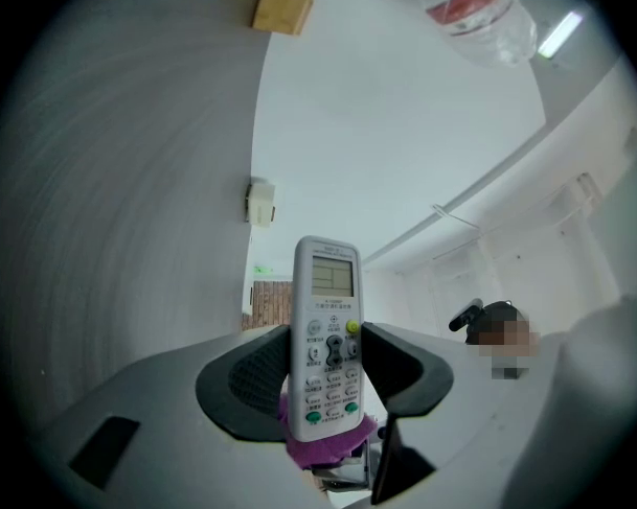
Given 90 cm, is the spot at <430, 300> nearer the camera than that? No
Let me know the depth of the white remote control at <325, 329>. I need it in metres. 0.085 m
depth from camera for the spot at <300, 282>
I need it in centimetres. 9.1 cm
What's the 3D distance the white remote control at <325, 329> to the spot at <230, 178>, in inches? 17.9 in
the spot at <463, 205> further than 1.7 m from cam No
